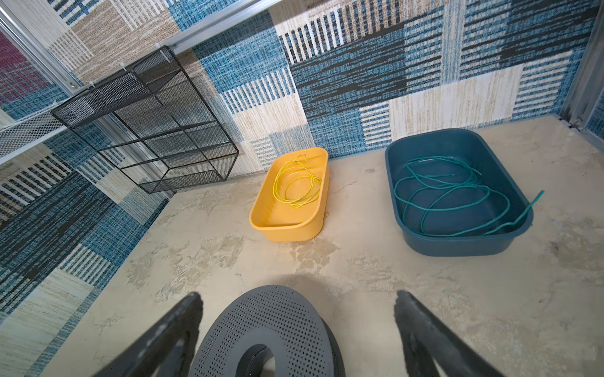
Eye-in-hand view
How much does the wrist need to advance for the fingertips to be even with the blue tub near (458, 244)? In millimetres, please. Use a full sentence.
The approach-axis offset between the TCP and the blue tub near (458, 244) is 161 mm.
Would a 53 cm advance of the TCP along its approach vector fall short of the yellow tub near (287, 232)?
No
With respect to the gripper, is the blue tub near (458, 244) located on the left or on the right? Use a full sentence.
The lateral correction needed for the blue tub near (458, 244) is to the right.
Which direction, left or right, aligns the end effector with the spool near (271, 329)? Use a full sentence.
To center on the spool near (271, 329), the arm must translate left.
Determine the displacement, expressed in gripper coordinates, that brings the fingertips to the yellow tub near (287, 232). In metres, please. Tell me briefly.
You'd move 0.018 m left, 0.177 m down and 0.275 m forward.
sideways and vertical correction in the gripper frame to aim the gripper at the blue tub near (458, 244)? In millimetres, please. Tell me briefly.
Move 220 mm right and 109 mm down.
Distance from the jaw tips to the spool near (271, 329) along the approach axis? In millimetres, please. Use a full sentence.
To be level with the spool near (271, 329), the gripper must still advance 115 mm.
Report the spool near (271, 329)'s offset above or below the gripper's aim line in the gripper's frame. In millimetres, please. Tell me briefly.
Move 206 mm down.
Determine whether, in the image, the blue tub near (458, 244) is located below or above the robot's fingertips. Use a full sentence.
The blue tub near (458, 244) appears above the robot's fingertips in the image.
